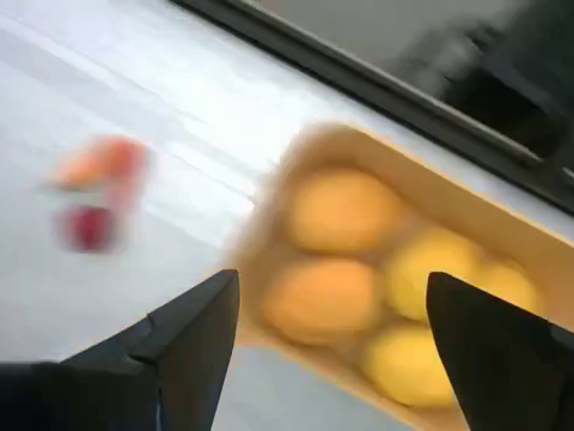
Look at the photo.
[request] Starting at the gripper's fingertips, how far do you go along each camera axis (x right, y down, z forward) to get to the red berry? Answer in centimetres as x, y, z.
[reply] -16.2, -1.8, 16.6
